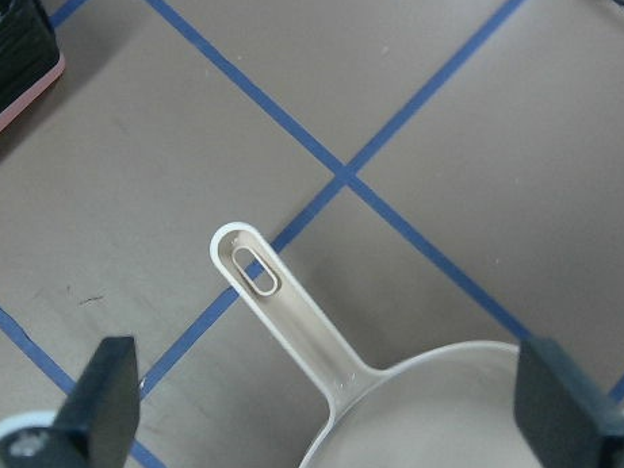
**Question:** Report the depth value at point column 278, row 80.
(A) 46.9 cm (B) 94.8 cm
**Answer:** A

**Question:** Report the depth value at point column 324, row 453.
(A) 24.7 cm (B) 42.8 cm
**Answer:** B

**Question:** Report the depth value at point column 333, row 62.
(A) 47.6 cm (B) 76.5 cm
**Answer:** A

